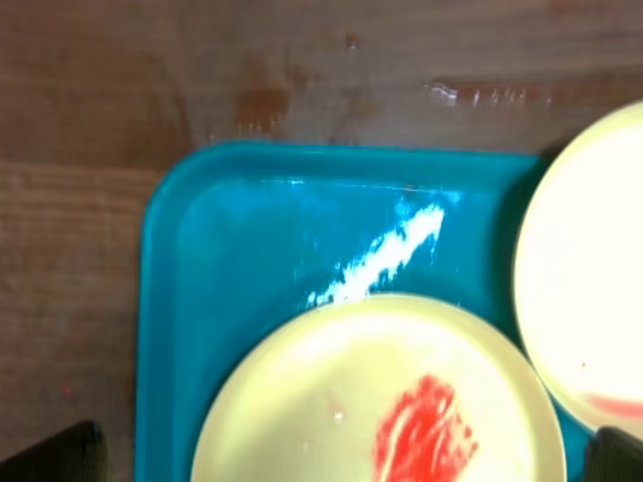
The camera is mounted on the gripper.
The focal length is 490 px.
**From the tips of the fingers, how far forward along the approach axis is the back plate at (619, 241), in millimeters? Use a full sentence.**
The axial distance from the jaws to the back plate at (619, 241) is 181 millimeters.

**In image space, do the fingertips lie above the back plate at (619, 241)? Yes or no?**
No.

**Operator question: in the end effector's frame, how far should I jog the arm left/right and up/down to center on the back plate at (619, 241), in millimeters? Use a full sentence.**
In the gripper's own frame, pointing the fingers straight at the back plate at (619, 241) calls for a shift of 151 millimeters right and 31 millimeters down.

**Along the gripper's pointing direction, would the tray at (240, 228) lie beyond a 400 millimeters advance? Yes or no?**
No.

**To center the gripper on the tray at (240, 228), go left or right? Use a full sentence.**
To reach the tray at (240, 228), the hand has to go left.

